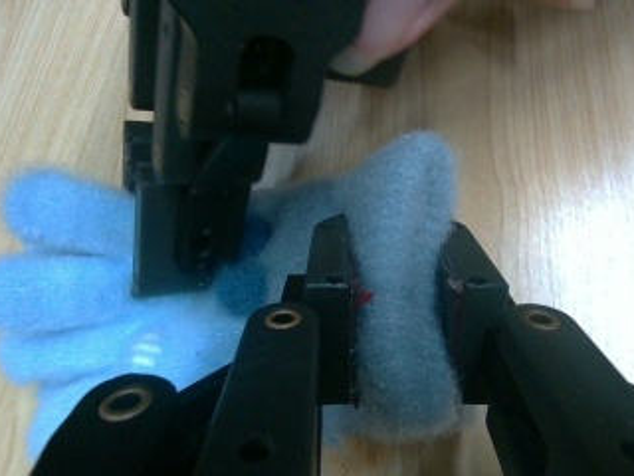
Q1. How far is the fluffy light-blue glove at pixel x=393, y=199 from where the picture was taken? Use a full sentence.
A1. From where the picture was taken, the fluffy light-blue glove at pixel x=393, y=199 is about 9.0 centimeters away.

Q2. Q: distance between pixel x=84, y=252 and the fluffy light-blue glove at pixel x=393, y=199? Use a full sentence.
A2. In the real scene, pixel x=84, y=252 and the fluffy light-blue glove at pixel x=393, y=199 are separated by 7.9 centimeters, point to point.

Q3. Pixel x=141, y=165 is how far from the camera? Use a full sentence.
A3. Relative to the camera, pixel x=141, y=165 sits at a depth of 9.1 centimeters.

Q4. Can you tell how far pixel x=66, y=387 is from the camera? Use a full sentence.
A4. The camera is separated from pixel x=66, y=387 by 10.6 centimeters.

